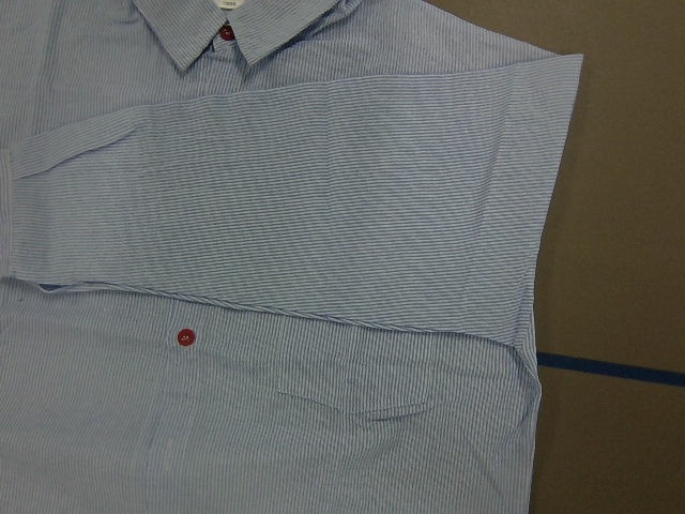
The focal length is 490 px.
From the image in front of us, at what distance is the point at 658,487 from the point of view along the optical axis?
359 mm

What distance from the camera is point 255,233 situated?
0.378m

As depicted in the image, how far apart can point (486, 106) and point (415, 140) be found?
6.0 centimetres

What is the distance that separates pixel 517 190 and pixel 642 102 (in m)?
0.122

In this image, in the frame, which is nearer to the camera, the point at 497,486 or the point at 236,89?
the point at 497,486

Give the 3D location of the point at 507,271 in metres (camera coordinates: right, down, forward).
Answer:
(0.120, 0.012, 0.362)

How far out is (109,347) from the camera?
379 mm

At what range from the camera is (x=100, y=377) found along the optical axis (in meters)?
0.377

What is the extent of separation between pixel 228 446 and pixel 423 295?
0.182 m

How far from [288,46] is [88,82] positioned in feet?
0.531

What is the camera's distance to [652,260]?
36.9cm

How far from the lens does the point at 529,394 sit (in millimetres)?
360

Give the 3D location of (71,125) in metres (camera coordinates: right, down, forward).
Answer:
(-0.215, -0.102, 0.389)

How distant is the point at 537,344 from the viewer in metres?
0.369

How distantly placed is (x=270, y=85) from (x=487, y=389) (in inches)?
11.17

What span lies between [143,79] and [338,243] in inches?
7.96

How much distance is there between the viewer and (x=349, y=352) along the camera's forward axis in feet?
1.204

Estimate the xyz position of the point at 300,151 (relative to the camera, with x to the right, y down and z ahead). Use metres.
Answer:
(-0.033, -0.080, 0.380)

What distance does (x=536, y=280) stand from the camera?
0.372 m

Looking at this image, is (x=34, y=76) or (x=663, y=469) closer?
(x=663, y=469)
